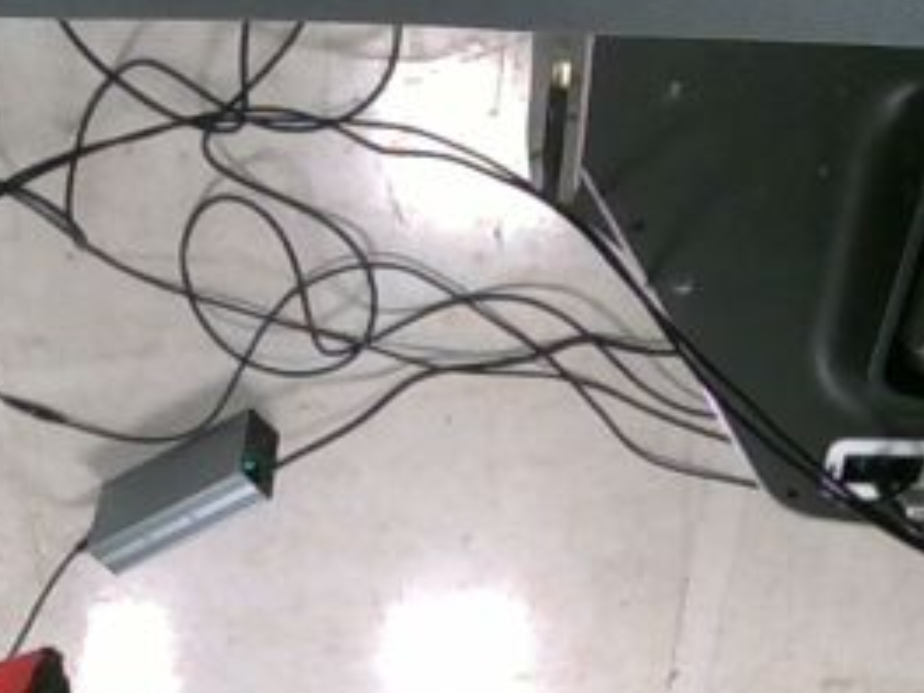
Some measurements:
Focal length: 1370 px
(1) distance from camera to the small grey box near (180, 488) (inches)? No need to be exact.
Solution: Somewhere near 54 in.
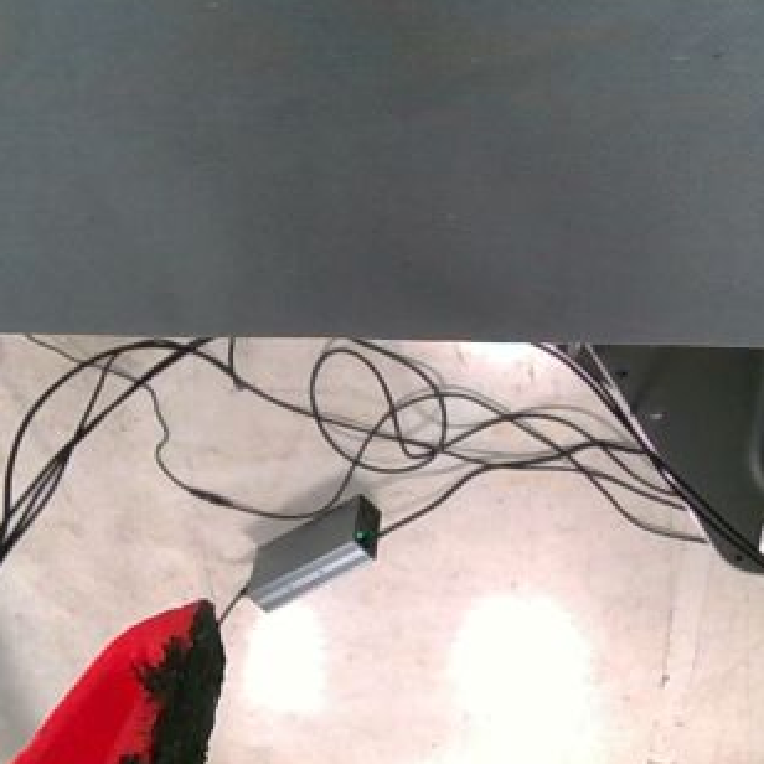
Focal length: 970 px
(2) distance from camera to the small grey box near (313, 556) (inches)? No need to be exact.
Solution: Somewhere near 54 in.
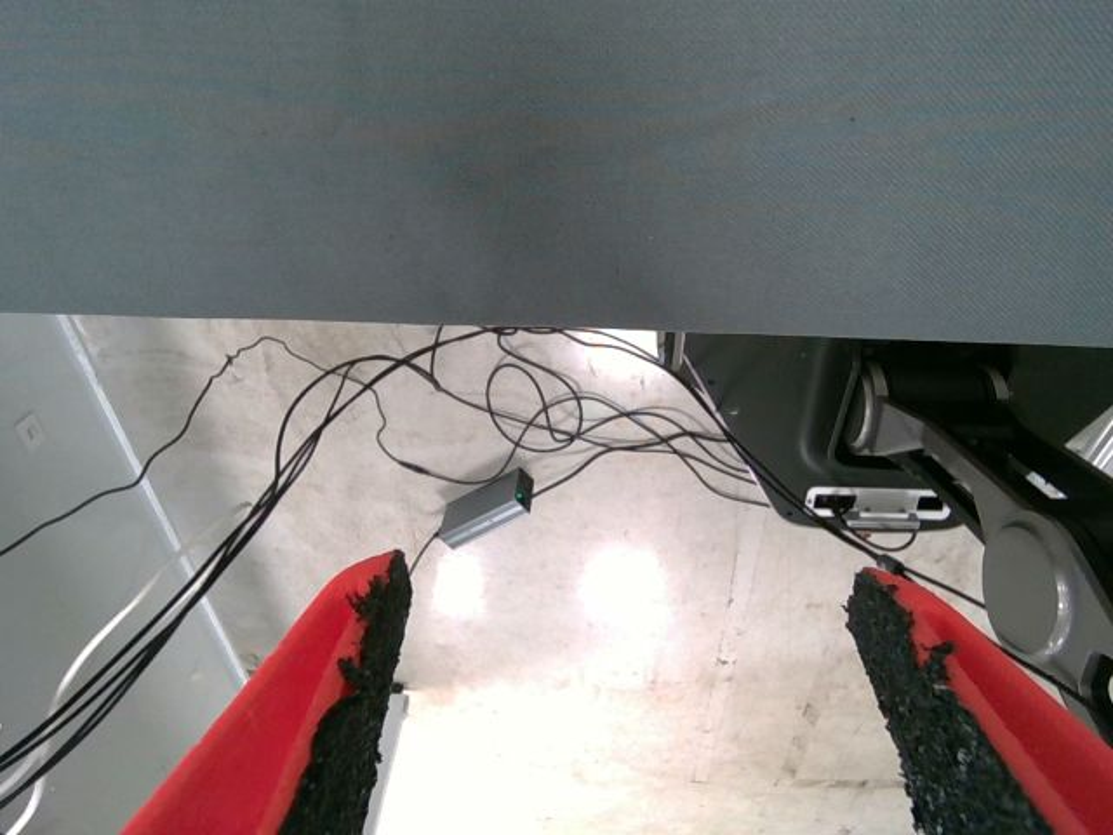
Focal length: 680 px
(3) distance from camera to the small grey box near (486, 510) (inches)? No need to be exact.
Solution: Somewhere near 54 in.
